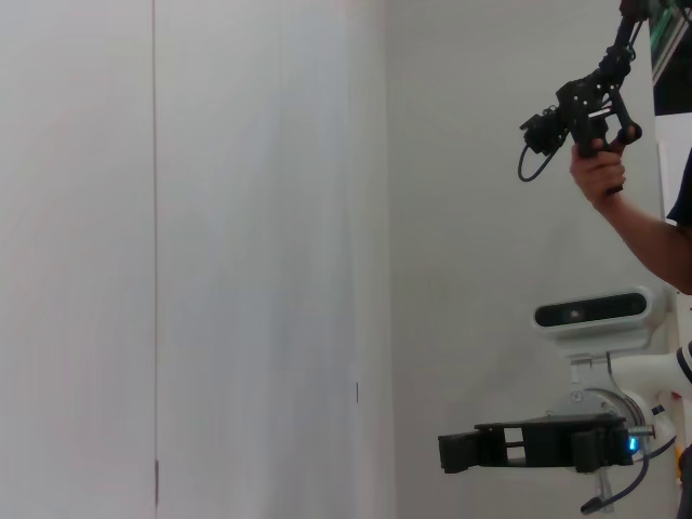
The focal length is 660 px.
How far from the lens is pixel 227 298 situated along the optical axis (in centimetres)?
83.2

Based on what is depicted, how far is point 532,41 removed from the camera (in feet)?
5.579

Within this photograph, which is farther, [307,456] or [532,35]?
[532,35]

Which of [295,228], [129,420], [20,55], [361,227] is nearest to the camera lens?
[20,55]

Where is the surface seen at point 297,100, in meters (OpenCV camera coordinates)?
(-0.069, -0.273, 1.108)

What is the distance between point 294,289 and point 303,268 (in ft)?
0.181

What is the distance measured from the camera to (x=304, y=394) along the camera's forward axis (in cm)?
108.7

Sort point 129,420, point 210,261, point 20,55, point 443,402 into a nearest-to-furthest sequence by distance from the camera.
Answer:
point 20,55
point 129,420
point 210,261
point 443,402

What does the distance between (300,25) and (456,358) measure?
3.072 ft

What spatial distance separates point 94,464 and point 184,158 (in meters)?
0.340

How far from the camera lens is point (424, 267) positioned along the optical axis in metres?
1.740

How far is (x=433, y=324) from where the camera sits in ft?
5.647

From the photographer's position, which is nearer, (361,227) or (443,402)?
(361,227)

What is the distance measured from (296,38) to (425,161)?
28.29 inches

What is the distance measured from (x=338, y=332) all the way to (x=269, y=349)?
0.341 metres

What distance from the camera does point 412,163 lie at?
1.774 m

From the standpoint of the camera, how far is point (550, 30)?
168.8 cm

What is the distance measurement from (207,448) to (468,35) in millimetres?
1371

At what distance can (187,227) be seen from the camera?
74.6 cm

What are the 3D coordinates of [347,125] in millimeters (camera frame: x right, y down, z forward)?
(18, -291, 1401)

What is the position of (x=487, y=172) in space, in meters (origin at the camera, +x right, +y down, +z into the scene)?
(0.382, -0.234, 1.708)

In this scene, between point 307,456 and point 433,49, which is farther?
point 433,49

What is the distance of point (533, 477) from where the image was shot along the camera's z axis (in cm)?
161.5
